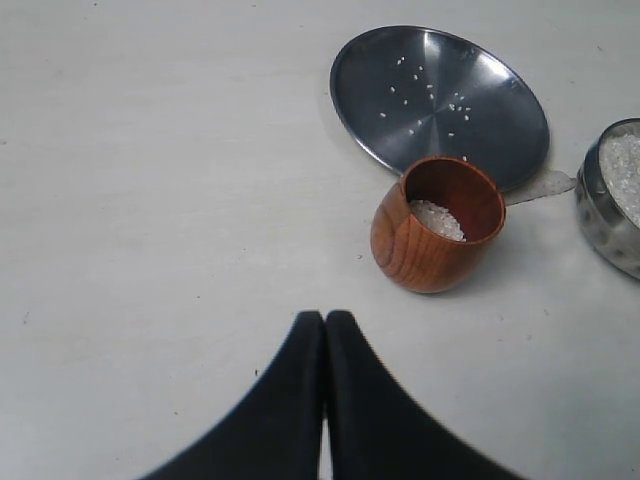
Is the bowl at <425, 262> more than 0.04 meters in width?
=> Yes
